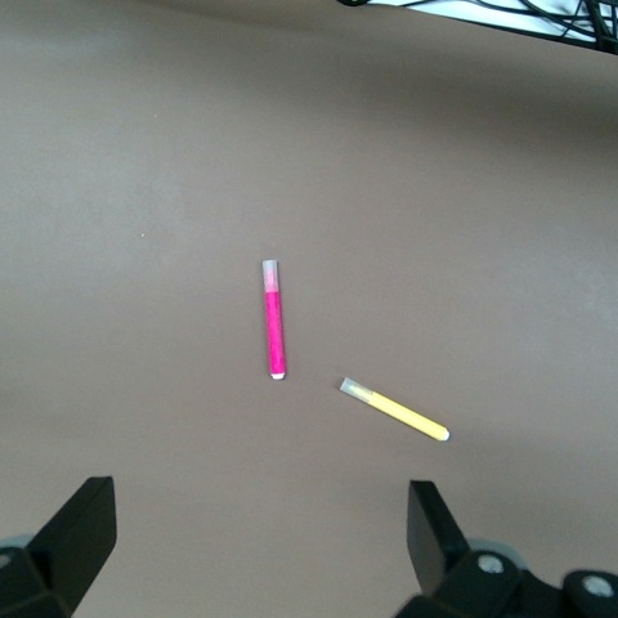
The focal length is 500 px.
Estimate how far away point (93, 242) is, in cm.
56.9
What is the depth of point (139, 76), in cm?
56.3
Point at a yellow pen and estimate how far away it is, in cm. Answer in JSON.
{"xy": [350, 386], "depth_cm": 56.0}
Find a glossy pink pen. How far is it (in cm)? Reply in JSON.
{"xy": [269, 267], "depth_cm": 55.6}
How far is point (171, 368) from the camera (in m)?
0.57
